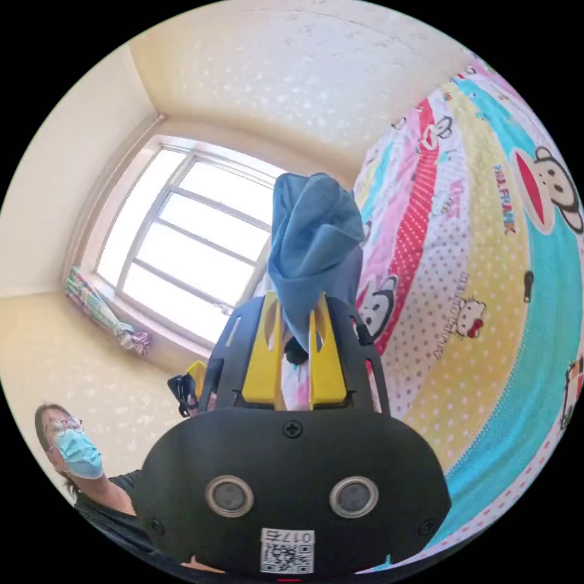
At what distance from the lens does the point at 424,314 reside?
0.230 metres

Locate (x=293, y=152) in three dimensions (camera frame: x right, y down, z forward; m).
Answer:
(0.000, -1.319, 1.217)

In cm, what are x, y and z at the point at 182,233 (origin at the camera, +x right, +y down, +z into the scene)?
(-102.1, -59.0, 131.2)

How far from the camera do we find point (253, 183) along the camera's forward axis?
1.417m

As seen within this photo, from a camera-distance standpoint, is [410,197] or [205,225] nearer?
[410,197]

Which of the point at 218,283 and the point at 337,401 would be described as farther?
the point at 218,283

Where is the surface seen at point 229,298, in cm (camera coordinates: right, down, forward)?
(-55.6, 0.5, 142.8)

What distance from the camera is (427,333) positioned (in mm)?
211

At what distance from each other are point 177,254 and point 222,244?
0.443 metres

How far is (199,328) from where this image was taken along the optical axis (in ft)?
4.564

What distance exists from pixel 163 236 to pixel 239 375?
1821mm

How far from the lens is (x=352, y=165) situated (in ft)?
3.656

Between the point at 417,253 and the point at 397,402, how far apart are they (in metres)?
0.283

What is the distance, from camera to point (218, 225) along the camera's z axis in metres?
1.372

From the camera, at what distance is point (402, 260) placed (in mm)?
334

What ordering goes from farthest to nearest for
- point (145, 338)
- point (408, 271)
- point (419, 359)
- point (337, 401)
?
1. point (145, 338)
2. point (408, 271)
3. point (419, 359)
4. point (337, 401)

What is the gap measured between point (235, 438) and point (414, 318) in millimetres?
305

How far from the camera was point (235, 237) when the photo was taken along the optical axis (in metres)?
1.406

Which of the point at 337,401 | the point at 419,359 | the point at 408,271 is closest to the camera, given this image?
the point at 337,401

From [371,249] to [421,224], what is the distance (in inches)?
7.56

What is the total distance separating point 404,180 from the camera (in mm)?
420

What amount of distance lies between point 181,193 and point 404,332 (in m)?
1.966

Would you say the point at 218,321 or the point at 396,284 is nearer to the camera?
the point at 396,284
